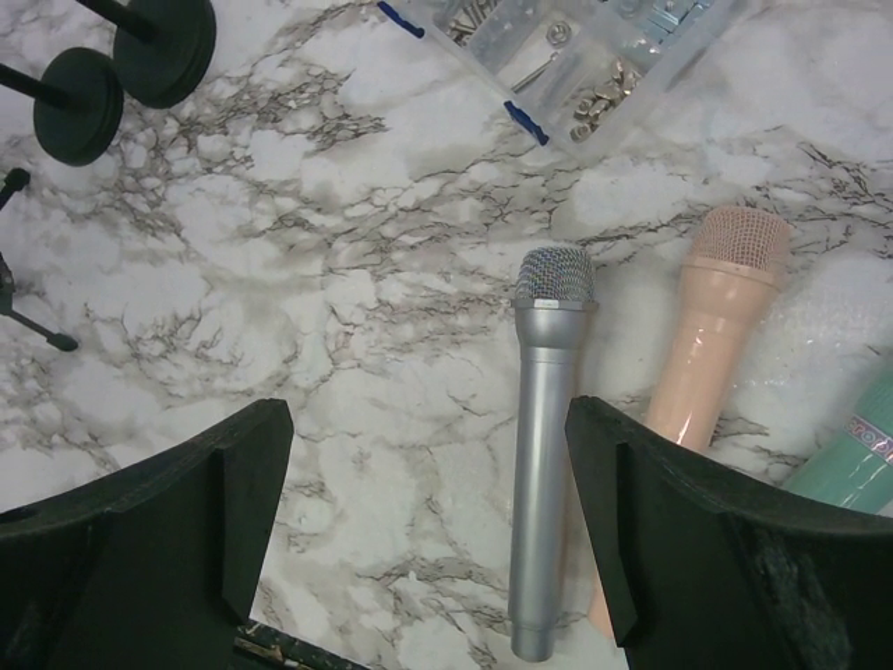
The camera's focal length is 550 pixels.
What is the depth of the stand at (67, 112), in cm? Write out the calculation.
True span: about 10.3 cm
Edges: (55, 59), (79, 165)
Span in pixels = sqrt((79 - 55)^2 + (165 - 59)^2) = 109 px
Distance = focal length * true span / span in pixels = 550 * 10.3 / 109 = 52.0 cm
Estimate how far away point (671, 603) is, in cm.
8.1
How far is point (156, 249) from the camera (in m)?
0.47
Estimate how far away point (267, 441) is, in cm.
12.8
